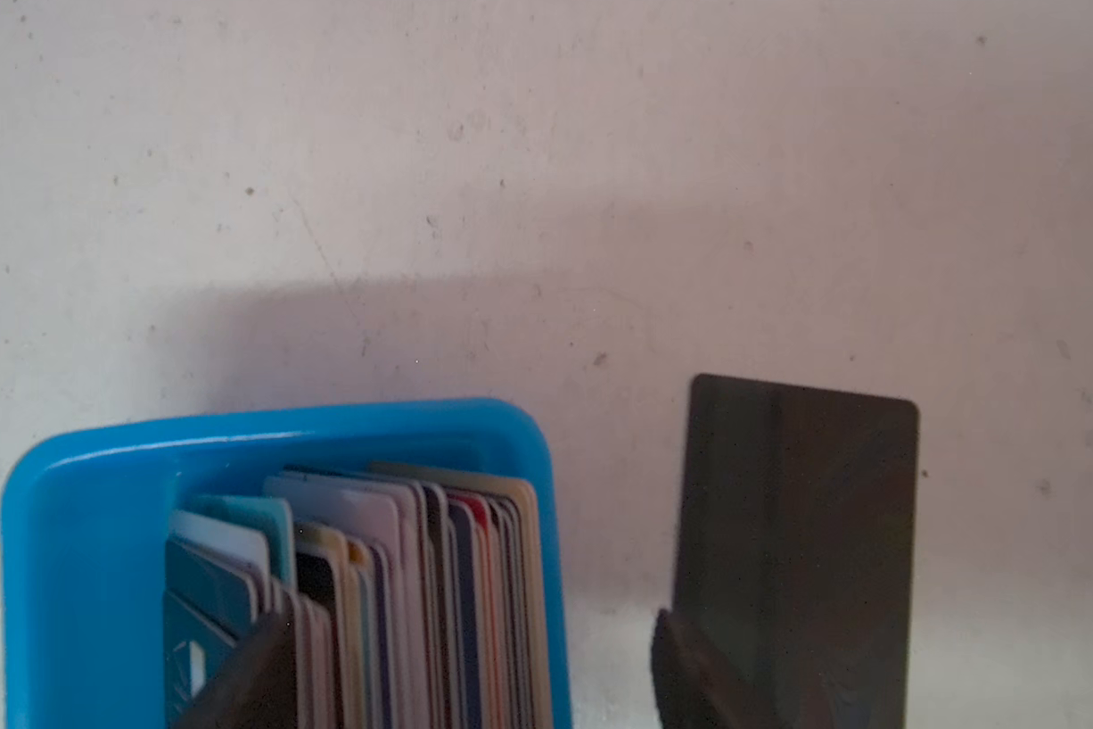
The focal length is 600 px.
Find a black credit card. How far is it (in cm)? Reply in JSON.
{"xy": [800, 461], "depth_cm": 14.1}
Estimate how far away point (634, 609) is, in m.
0.138
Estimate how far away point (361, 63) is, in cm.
15.3
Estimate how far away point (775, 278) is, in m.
0.145
